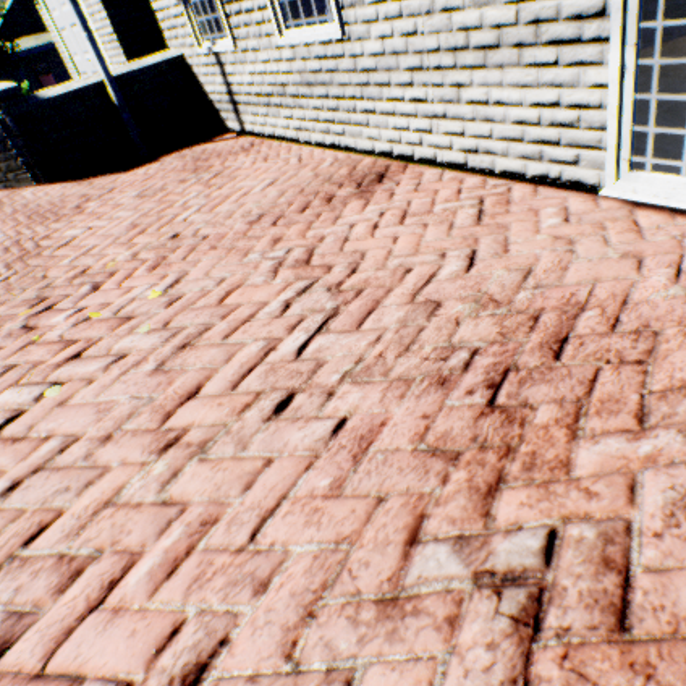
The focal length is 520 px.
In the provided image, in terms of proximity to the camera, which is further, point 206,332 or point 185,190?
point 185,190

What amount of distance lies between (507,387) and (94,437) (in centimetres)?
182

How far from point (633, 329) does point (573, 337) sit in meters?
0.24

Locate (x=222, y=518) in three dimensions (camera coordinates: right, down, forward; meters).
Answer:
(-0.43, 0.61, 1.90)

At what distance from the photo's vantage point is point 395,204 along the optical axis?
3.74 meters

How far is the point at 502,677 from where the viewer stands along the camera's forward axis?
1.34m

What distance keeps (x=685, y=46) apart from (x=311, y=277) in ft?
15.5

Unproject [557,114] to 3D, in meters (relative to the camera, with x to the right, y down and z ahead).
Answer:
(1.28, -1.38, 2.98)

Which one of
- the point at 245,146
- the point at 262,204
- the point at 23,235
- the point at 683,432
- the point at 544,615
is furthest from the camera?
the point at 245,146

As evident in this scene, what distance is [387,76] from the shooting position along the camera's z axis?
392 cm

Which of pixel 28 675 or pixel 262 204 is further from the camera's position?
pixel 262 204

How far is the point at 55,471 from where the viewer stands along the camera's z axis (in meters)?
2.28

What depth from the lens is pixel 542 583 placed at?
4.88 ft

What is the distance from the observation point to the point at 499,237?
3033 millimetres

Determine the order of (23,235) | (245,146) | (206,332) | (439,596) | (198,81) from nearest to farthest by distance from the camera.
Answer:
(439,596), (206,332), (23,235), (245,146), (198,81)

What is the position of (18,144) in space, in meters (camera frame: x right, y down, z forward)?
(-3.87, -2.38, 6.05)

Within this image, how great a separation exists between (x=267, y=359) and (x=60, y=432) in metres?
1.01

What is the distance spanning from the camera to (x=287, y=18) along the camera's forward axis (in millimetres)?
4680

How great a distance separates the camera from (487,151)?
355cm

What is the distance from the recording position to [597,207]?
3.06 m

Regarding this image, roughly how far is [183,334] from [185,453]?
3.06ft

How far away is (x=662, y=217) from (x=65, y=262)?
4.26m

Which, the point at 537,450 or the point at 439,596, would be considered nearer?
the point at 439,596
